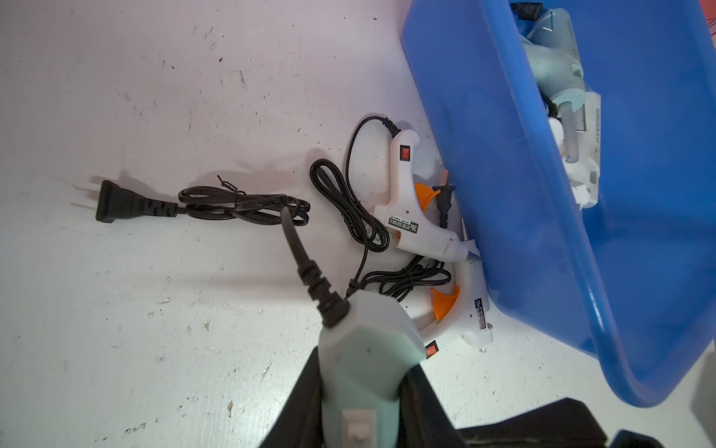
Prompt: Give a pixel on the tabletop, and its distance along the optical axis in metres.
Response: 155,115, 0.20 meters

